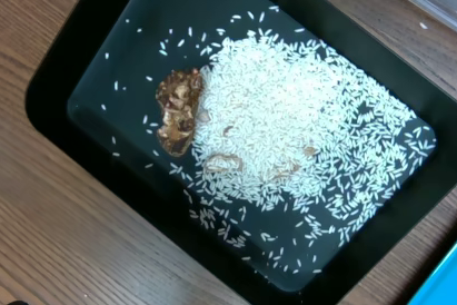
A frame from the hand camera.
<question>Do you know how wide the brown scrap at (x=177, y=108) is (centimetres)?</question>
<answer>2.6 centimetres</answer>
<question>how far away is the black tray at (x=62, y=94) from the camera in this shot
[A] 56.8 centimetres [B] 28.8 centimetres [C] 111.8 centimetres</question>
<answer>[B] 28.8 centimetres</answer>
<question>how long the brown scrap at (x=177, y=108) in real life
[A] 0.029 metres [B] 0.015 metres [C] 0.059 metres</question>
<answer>[C] 0.059 metres</answer>
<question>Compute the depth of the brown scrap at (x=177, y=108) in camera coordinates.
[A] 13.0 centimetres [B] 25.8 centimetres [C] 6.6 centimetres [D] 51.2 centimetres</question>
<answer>[B] 25.8 centimetres</answer>
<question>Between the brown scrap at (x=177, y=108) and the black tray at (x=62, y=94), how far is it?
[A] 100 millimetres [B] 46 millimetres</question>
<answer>[A] 100 millimetres</answer>
